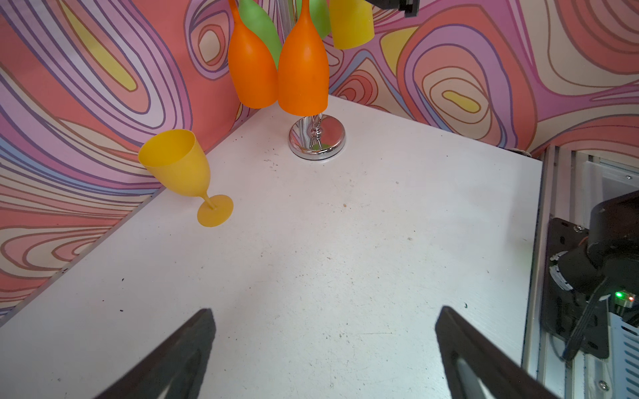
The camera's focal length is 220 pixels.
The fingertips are 277 mm off the work surface.
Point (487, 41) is 171 mm above the work surface.
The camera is 383 mm above the work surface.
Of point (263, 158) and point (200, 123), point (200, 123) is higher.
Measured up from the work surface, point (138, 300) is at 0 mm.
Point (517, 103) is 70 mm above the work surface.
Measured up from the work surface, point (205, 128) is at 27 mm.
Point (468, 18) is 202 mm above the work surface.
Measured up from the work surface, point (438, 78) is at 81 mm.
